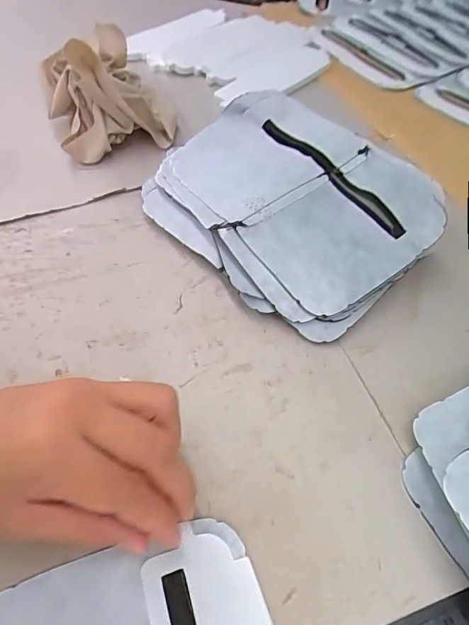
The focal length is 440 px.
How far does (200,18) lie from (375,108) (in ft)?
0.89

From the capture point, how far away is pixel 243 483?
239 millimetres

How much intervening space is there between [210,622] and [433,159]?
499mm

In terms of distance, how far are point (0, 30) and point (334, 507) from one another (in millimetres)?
740

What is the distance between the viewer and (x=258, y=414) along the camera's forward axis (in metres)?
0.26

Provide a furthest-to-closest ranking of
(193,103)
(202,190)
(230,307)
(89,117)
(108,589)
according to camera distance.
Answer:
(193,103), (89,117), (202,190), (230,307), (108,589)

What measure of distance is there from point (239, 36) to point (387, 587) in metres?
0.59

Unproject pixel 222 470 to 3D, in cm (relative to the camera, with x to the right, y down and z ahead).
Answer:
(-0.6, 8.8, 24.2)

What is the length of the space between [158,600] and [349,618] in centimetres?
9.0

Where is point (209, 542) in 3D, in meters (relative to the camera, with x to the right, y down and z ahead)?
(-0.013, 0.115, 0.218)

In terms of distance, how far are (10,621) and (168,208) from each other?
27.6 cm

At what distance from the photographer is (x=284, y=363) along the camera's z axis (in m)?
0.29

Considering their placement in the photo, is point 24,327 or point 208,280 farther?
point 208,280

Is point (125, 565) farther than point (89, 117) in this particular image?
No

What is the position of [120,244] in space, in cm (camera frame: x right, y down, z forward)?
(-9.1, -5.4, 34.8)

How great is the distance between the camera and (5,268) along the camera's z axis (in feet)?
1.06

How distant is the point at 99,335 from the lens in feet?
0.96

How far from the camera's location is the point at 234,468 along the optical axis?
9.60 inches

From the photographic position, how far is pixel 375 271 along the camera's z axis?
0.30 meters

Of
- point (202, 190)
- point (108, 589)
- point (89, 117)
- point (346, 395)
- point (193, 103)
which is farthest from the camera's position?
point (193, 103)

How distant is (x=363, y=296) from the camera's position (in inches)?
11.73

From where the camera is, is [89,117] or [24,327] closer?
[24,327]

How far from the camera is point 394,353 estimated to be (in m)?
0.30
